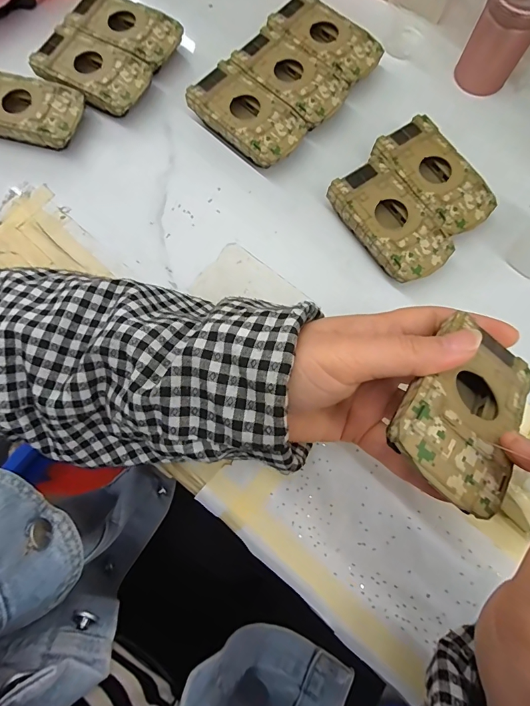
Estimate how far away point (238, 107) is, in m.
0.30
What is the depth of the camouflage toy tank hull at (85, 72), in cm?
32.4
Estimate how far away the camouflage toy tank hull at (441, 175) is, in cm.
29.6
